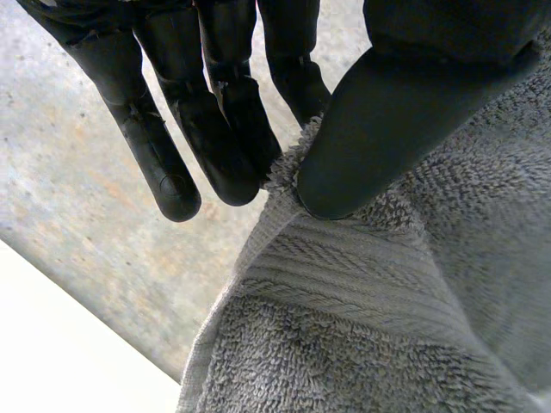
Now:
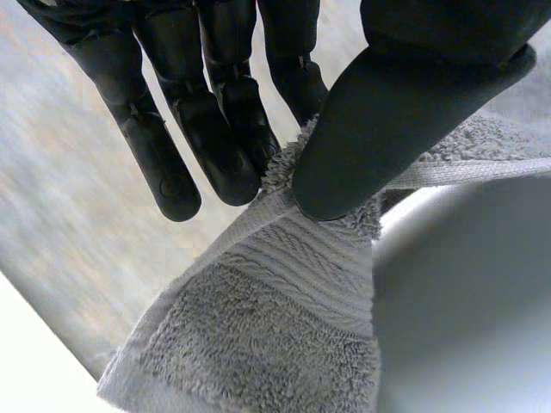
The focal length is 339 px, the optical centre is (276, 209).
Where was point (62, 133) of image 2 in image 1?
[173, 256]
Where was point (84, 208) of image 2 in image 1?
[202, 305]
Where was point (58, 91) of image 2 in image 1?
[163, 227]
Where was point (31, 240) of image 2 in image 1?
[171, 339]
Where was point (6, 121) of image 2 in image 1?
[135, 259]
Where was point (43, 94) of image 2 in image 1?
[154, 232]
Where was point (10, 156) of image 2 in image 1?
[144, 282]
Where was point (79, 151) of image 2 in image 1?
[188, 265]
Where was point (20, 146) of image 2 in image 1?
[148, 274]
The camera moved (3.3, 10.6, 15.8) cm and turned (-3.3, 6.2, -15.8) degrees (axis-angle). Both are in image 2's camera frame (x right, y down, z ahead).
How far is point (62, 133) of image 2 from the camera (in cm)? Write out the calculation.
In image 1: (173, 256)
Lens distortion: small
Without the rotation = (173, 256) rotated by (3.3, -6.2, 15.8) degrees = (126, 202)
Disparity in y = 202 - 133 = 69 px
Pixels from centre = 202 - 209 = -7 px
Depth = (focal length * move down - pixels from centre * move ahead) / disparity = (339 * 10.6 - (-7) * 15.8) / 69 = (3593.4 - (-110.6)) / 69 = 3704 / 69 = 53.7 cm
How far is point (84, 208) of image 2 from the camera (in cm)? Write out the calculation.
In image 1: (202, 305)
Lens distortion: small
Without the rotation = (202, 305) rotated by (3.3, -6.2, 15.8) degrees = (143, 258)
Disparity in x = 143 - 84 = 59 px
Pixels from centre = 143 - 276 = -133 px
Depth = (focal length * move right - pixels from centre * move ahead) / disparity = (339 * 3.3 - (-133) * 15.8) / 59 = (1118.7 - (-2101.4)) / 59 = 3220.1 / 59 = 54.6 cm
